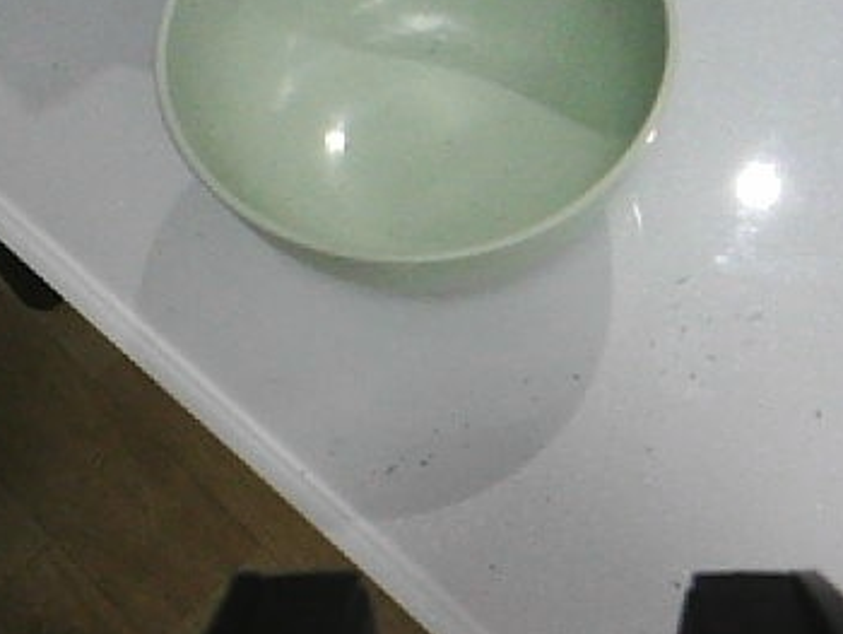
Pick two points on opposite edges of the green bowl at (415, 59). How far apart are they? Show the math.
Actual size ≈ 12.7 cm
Edge pixels: (160, 53), (665, 53)
Apparent size = 665 − 160 = 505 px
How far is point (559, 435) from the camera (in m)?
0.323
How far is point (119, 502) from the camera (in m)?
1.183
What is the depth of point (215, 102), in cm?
31.5
